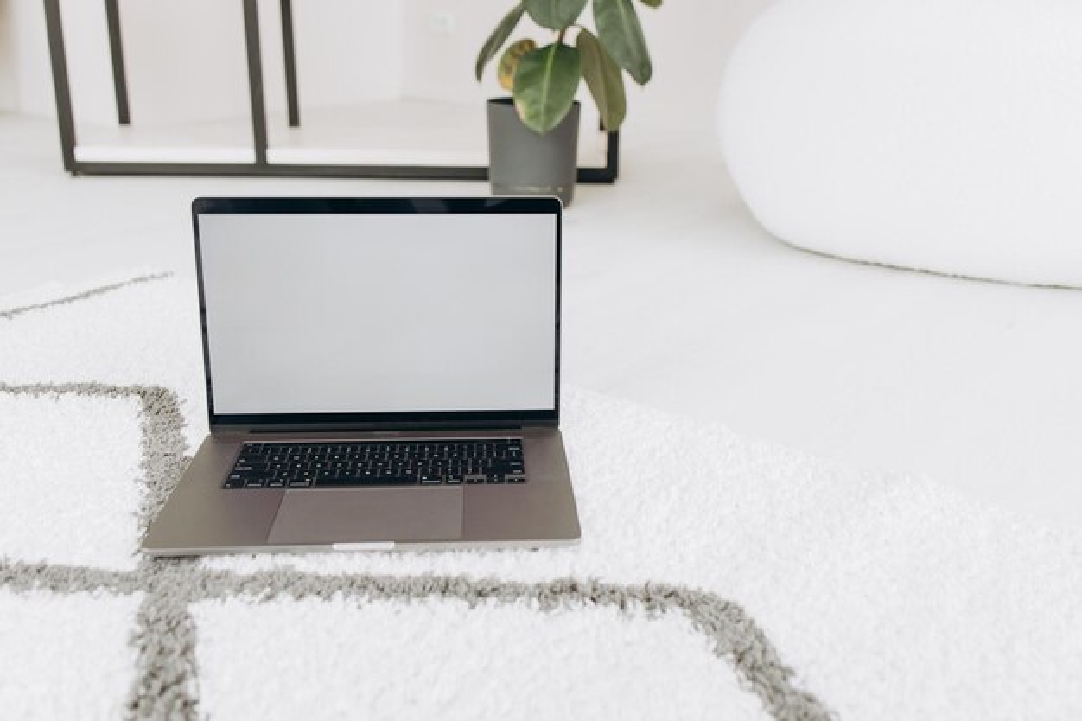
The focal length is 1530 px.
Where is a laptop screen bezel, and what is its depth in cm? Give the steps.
Location: (375, 208)
Endpoints: (199, 298), (559, 322)
Apparent span = sqrt((559 - 199)^2 + (322 - 298)^2) = 361 px
Real span: about 33.4 cm
Distance = focal length * real span / apparent span = 1530 * 33.4 / 361 = 141.6 cm
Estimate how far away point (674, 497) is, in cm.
141.7
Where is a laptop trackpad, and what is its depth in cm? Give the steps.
Location: (369, 516)
Endpoints: (275, 519), (460, 512)
Apparent span = sqrt((460 - 275)^2 + (519 - 512)^2) = 185 px
Real span: about 16.1 cm
Distance = focal length * real span / apparent span = 1530 * 16.1 / 185 = 133.2 cm
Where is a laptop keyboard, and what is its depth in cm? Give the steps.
Location: (377, 462)
Endpoints: (229, 476), (519, 459)
Apparent span = sqrt((519 - 229)^2 + (476 - 459)^2) = 290 px
Real span: about 26.5 cm
Distance = focal length * real span / apparent span = 1530 * 26.5 / 290 = 139.8 cm
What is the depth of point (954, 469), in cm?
151.6
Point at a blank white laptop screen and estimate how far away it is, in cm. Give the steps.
Location: (379, 312)
Endpoints: (206, 312), (555, 312)
Apparent span = 555 - 206 = 349 px
Real span: about 32.7 cm
Distance = focal length * real span / apparent span = 1530 * 32.7 / 349 = 143.4 cm
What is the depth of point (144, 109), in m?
3.684
